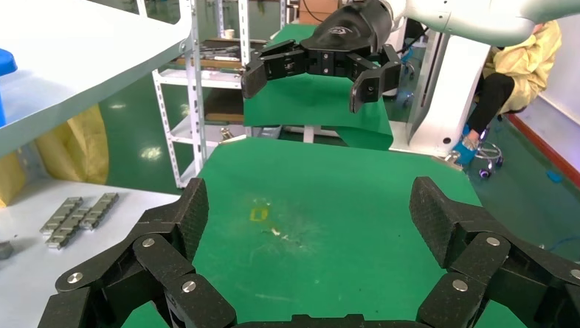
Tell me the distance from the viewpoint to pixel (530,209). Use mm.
~1948 mm
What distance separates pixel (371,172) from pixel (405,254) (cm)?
~23.8 cm
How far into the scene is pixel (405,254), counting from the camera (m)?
~0.547 m
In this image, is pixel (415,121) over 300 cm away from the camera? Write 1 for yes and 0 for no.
0
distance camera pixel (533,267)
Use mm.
~99 mm
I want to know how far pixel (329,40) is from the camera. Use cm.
~34.2 cm
